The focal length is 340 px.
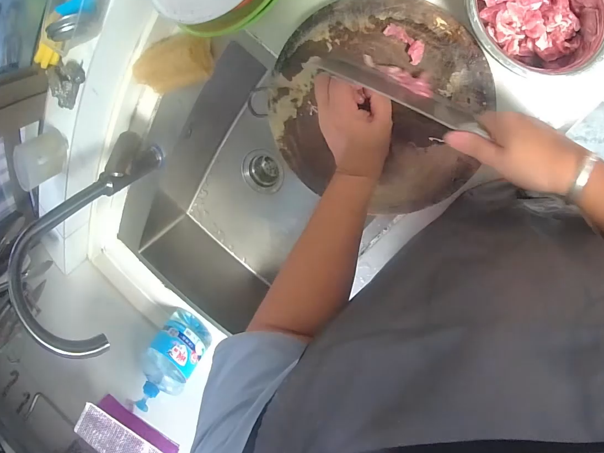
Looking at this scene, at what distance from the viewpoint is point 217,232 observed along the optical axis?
0.944 metres

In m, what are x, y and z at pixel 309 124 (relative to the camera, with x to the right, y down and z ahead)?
(0.007, -0.131, 0.430)

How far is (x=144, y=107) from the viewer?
22.55 inches

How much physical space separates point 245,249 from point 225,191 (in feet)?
0.559

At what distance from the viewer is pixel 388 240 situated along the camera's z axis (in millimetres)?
509

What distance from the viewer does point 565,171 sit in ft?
0.708

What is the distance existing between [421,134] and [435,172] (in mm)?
51

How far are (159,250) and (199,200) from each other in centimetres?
22.1

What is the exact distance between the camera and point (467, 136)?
0.283m

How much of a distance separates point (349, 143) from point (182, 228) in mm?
719

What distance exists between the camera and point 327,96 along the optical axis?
13.87 inches

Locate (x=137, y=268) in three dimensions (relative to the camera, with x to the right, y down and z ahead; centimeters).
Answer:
(-44.4, 11.1, 82.2)

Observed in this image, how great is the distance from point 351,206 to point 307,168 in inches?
4.70

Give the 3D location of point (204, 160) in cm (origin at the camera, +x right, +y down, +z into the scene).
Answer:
(-25.1, -15.8, 81.7)

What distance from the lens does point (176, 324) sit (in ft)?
2.510

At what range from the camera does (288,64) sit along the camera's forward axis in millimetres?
403

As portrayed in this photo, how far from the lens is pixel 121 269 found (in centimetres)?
83.9

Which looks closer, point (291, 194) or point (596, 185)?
point (596, 185)

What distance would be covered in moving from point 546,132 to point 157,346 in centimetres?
85.4
